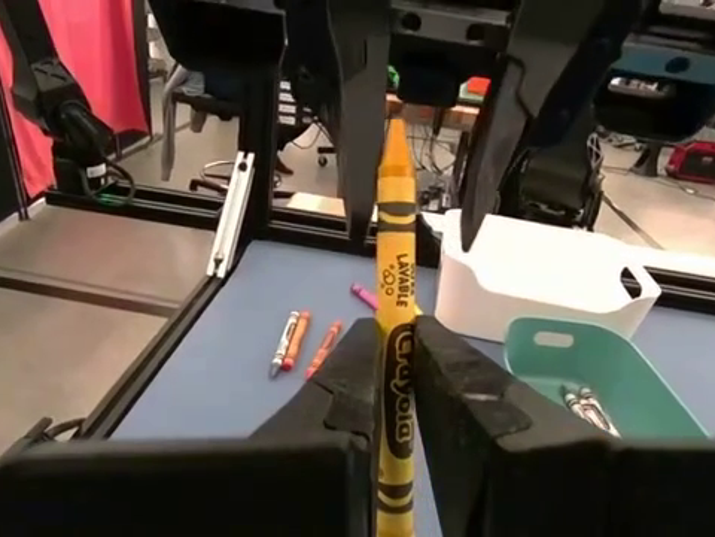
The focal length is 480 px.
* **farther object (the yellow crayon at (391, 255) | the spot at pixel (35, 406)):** spot at pixel (35, 406)
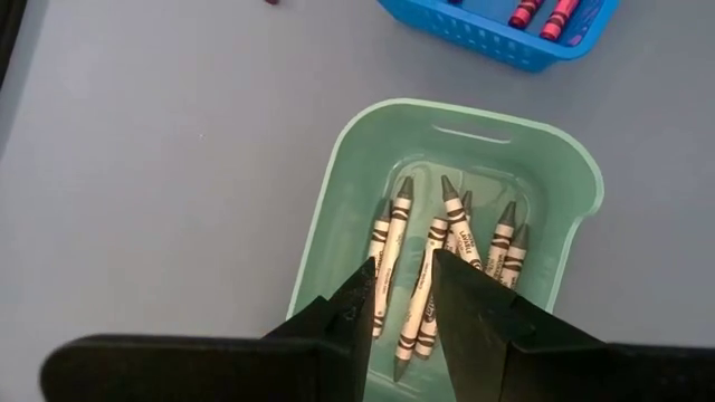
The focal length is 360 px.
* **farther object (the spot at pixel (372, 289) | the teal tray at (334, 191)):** teal tray at (334, 191)
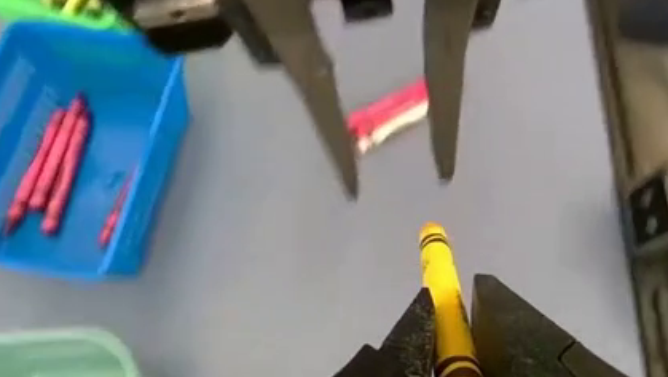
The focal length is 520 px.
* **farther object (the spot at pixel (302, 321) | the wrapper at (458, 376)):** spot at pixel (302, 321)
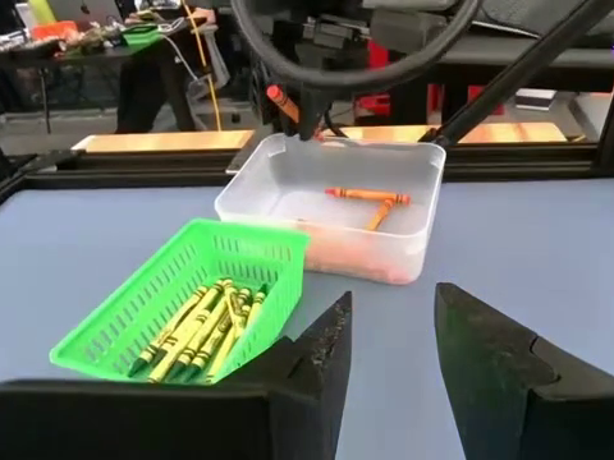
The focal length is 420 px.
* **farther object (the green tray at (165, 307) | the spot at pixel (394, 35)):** green tray at (165, 307)
